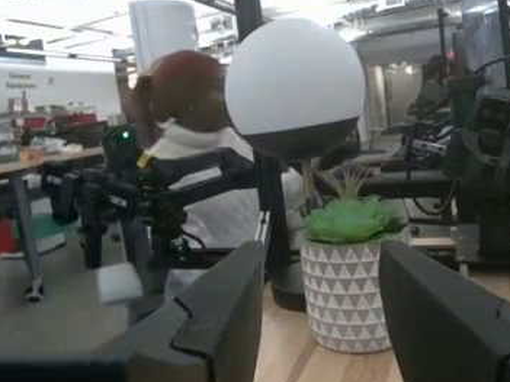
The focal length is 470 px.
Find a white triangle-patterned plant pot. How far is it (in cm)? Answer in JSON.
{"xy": [339, 266], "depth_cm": 51.6}
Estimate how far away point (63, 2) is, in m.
4.986
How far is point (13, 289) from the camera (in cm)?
385.4
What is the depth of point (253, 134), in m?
0.612
